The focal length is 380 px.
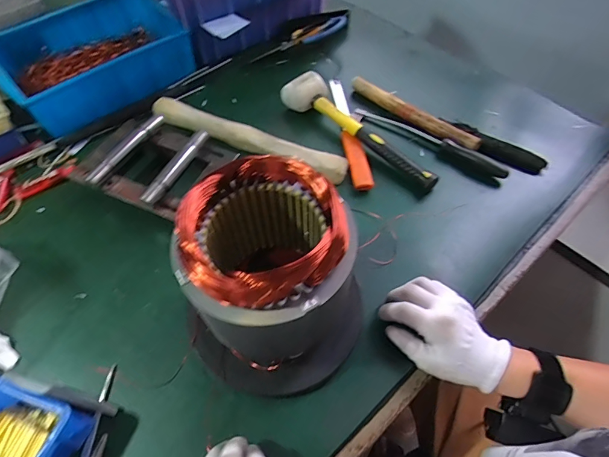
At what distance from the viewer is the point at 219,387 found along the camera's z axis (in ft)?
1.271

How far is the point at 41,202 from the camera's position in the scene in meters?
0.536

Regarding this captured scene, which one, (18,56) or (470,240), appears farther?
(18,56)

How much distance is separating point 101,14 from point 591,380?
0.935 m

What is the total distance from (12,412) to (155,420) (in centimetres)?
13.1

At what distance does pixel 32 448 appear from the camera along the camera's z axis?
0.341 meters

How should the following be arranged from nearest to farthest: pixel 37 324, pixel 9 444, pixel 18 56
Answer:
1. pixel 9 444
2. pixel 37 324
3. pixel 18 56

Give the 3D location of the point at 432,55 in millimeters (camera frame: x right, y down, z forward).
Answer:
(254, -344, 755)

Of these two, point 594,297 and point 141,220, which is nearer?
point 141,220

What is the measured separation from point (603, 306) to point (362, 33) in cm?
73.0

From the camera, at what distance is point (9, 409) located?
359mm

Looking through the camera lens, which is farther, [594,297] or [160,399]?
[594,297]

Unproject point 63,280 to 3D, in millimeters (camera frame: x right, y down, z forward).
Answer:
(-301, 64, 474)

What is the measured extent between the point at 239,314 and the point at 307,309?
0.051 meters

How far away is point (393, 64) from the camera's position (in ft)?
2.782

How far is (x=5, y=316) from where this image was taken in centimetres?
44.7

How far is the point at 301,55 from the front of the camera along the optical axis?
2.434ft

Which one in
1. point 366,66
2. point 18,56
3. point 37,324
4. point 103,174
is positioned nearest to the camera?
point 37,324

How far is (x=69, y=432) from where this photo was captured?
364 millimetres

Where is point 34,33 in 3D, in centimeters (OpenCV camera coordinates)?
(-46.7, -33.8, 65.9)

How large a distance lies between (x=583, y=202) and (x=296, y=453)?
52.9 centimetres

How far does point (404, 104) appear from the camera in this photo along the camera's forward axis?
63.3 centimetres

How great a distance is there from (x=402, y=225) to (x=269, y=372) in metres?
0.247
